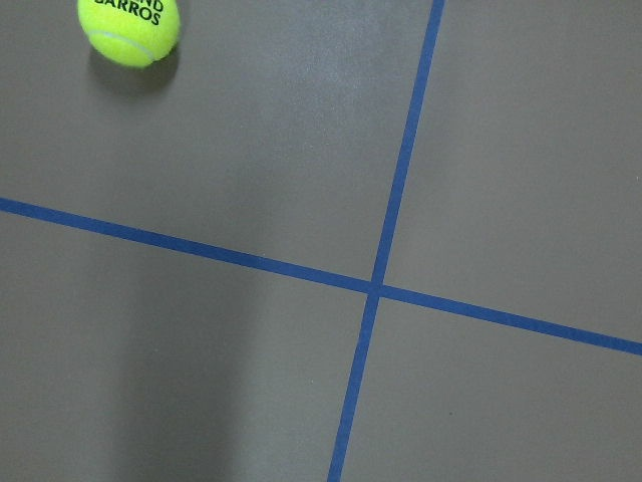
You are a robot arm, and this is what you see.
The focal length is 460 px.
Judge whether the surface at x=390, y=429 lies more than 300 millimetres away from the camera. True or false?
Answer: True.
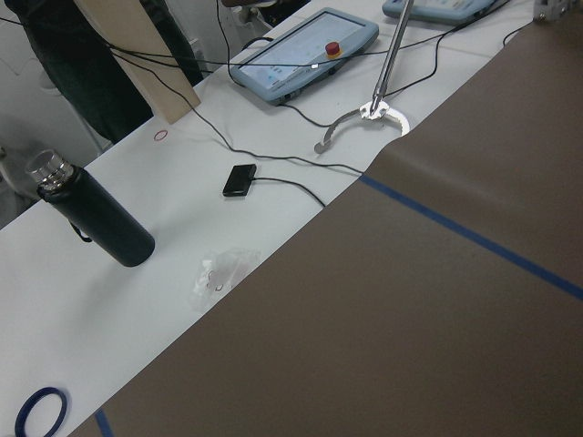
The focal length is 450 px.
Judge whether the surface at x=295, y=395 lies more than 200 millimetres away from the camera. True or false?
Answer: True.
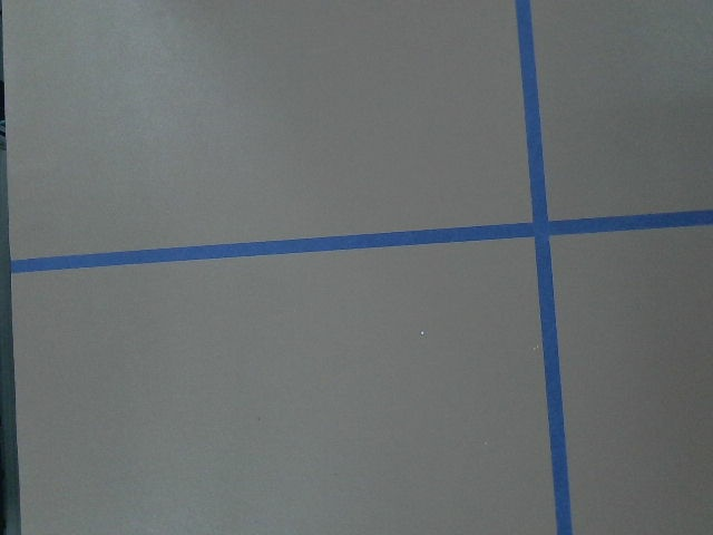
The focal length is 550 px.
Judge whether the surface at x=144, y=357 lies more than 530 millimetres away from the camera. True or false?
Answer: False.
